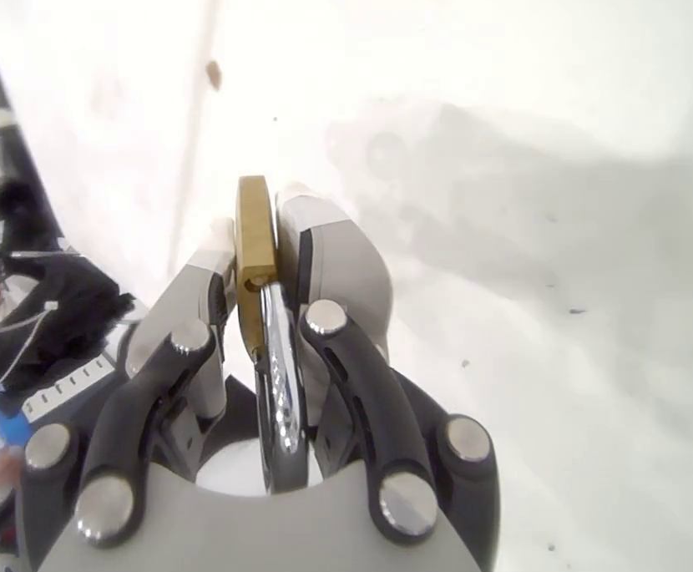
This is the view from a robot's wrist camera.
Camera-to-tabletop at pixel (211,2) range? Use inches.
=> Roughly 6.1 inches from the viewpoint.
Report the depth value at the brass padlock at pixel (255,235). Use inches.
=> 3.5 inches.
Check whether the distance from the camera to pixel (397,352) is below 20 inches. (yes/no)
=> yes
